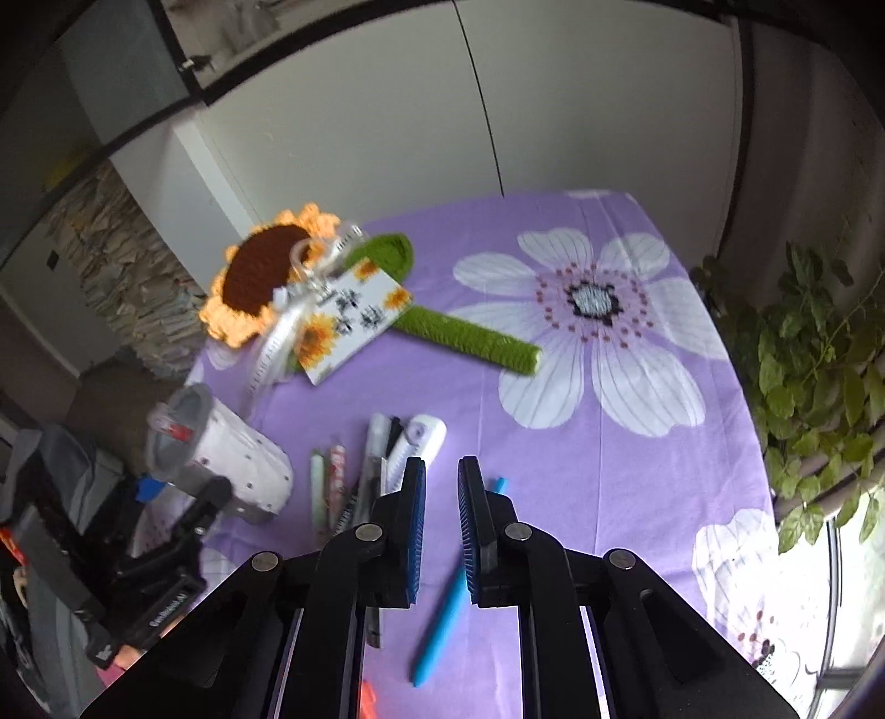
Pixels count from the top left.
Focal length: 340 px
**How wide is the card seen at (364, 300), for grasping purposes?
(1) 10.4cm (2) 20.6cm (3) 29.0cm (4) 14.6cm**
(1)

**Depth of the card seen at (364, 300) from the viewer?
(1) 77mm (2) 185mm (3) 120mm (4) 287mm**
(4)

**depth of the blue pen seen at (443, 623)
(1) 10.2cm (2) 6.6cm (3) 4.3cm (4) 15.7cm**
(4)

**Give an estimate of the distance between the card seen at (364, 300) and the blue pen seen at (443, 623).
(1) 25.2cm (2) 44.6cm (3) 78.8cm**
(1)

